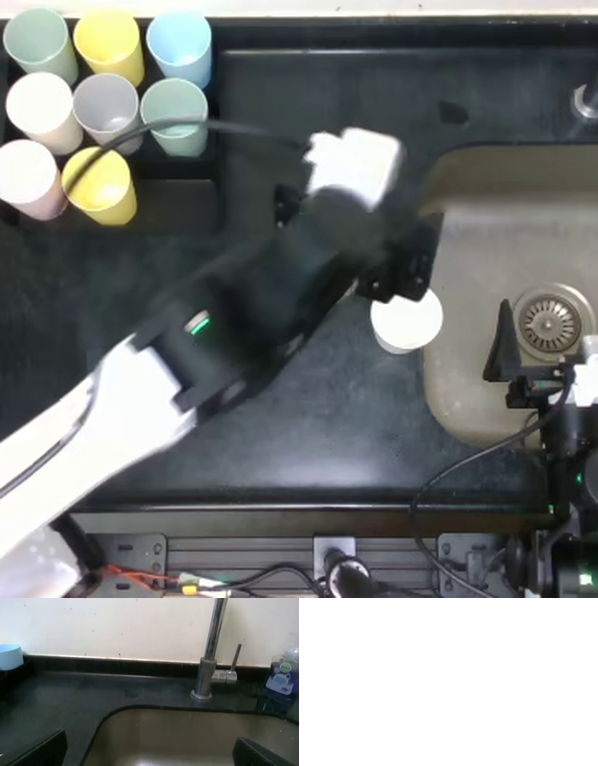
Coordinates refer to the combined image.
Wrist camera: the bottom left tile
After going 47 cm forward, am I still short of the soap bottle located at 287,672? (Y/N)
N.
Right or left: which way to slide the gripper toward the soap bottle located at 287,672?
Right.
